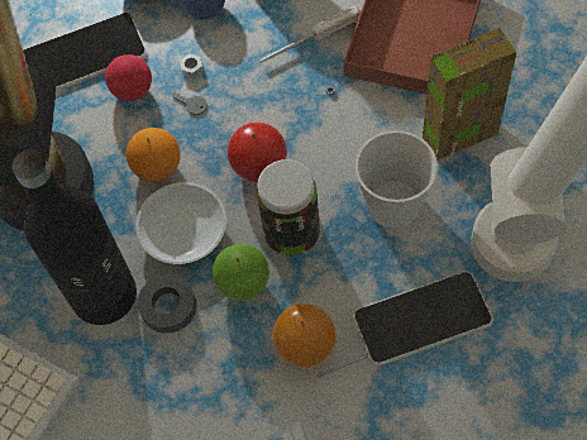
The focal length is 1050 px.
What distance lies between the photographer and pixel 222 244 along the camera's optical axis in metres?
1.21

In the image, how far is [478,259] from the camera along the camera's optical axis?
1166 millimetres

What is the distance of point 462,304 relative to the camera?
115.0cm

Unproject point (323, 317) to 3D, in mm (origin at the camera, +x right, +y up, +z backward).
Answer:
(31, -103, -1102)

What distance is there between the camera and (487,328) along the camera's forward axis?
114.5 cm

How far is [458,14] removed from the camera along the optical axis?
1.33 m

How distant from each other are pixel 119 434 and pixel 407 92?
53.1 cm

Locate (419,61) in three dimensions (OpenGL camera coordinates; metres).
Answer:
(0.156, 0.197, -1.300)

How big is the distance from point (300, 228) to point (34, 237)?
0.29m

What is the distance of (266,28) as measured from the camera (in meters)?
1.34

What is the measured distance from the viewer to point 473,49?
1104 mm

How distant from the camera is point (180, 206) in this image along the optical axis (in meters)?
1.23

